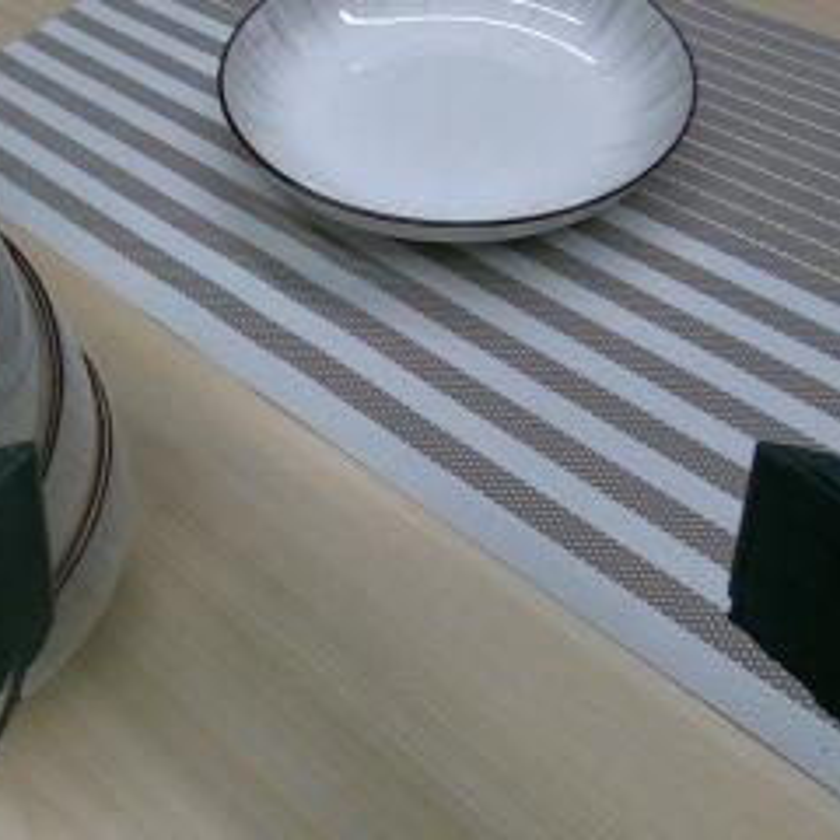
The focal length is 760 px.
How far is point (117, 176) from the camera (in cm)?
31.7
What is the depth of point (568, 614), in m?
0.213
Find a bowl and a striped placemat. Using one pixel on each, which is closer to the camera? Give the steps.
Bowl: pixel (456, 120), depth ~ 31.4 cm
Striped placemat: pixel (806, 299), depth ~ 26.6 cm
Comparison: 26.6 < 31.4
Closer to the camera: striped placemat
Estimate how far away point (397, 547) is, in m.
0.226
